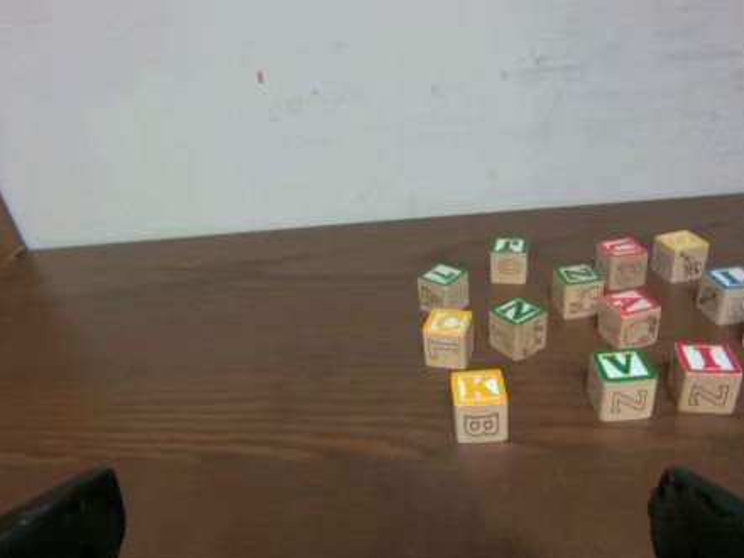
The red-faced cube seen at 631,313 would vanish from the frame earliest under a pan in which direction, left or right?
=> left
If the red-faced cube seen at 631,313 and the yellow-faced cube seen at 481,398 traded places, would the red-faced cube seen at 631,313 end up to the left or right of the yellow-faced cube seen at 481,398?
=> left
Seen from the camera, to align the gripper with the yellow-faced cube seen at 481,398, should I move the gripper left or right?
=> right
